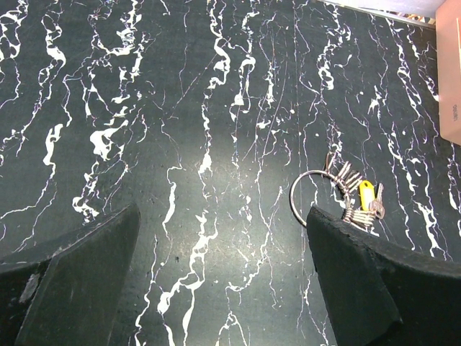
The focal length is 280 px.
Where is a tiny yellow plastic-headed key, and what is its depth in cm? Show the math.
Position in the image: (367, 189)
Edges: (365, 180), (369, 210)
Apparent span = sqrt((369 - 365)^2 + (210 - 180)^2) = 30 px
Actual span ≈ 4.2 cm
Depth = focal length * actual span / apparent span = 280 * 4.2 / 30 = 39.2 cm
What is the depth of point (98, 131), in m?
0.336
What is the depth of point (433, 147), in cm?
44.3
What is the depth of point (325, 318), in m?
0.314
